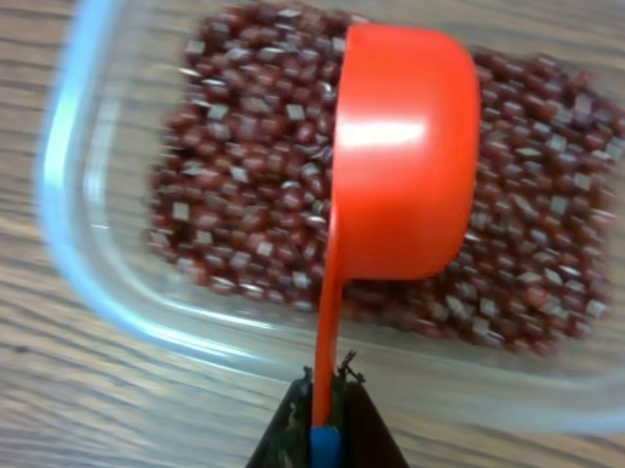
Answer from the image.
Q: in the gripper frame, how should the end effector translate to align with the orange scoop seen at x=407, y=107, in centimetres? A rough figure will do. right: 1, up: 6
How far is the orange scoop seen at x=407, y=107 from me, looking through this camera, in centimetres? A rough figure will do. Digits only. 9
